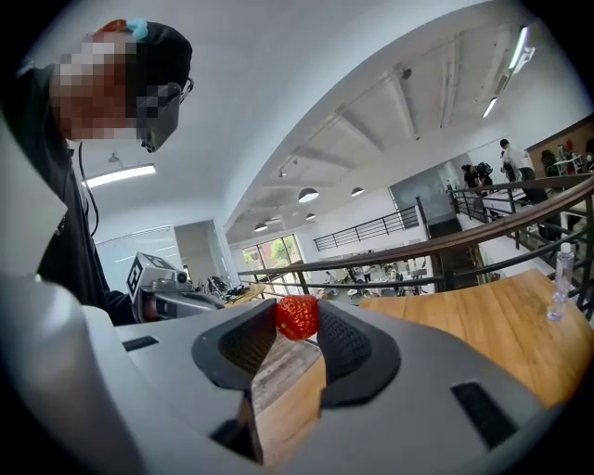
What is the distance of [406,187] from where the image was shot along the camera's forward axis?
4063mm

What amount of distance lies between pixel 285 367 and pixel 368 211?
18.189 feet

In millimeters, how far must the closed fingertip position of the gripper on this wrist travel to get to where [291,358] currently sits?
1606

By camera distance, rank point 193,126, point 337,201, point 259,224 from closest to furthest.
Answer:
point 193,126 < point 259,224 < point 337,201

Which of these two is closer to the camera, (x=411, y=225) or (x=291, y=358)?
(x=291, y=358)

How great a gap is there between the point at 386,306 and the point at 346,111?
142.01 inches

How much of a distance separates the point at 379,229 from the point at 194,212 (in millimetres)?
5832

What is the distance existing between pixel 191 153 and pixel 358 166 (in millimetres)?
5244

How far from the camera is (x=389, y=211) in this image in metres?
4.595

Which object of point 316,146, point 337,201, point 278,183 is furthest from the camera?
point 337,201

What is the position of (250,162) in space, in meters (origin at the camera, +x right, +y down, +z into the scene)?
(-0.568, -0.907, 1.515)

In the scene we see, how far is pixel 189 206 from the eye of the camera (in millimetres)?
2351

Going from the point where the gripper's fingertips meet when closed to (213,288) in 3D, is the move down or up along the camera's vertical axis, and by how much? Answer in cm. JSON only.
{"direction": "down", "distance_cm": 60.5}

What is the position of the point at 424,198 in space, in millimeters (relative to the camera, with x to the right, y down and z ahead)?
(4285, -1346, 3724)

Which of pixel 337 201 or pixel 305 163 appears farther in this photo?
pixel 337 201

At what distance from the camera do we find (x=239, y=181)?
180.4 cm

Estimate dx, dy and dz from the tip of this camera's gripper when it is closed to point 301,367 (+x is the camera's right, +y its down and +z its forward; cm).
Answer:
(3.8, 113.6, 92.2)

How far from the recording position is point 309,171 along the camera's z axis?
13.855 feet

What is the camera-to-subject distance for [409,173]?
373.3 centimetres

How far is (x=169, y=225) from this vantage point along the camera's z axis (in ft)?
6.798

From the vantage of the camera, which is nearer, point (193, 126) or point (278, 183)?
point (193, 126)

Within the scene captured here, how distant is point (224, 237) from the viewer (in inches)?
105.22

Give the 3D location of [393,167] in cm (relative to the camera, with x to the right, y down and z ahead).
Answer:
(333.4, -247.6, 402.8)

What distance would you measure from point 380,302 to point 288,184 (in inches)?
166.98

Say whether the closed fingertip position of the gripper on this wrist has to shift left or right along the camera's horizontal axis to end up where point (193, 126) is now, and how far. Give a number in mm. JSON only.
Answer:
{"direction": "left", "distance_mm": 1576}

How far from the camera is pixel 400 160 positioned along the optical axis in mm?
3801

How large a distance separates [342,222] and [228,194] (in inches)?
197.91
